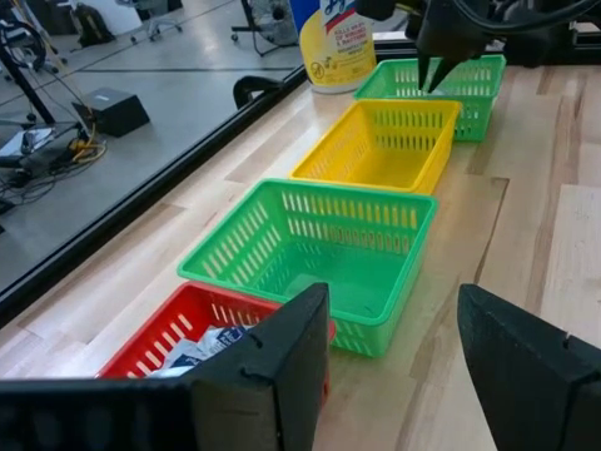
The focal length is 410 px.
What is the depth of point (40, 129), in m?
2.819
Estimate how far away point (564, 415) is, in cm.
6.1
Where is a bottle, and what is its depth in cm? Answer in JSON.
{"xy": [336, 39], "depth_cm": 55.0}
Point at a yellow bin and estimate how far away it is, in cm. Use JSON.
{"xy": [383, 149], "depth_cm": 44.3}
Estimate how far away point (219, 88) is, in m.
3.276
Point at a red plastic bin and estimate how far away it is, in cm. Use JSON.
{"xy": [202, 306], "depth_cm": 26.1}
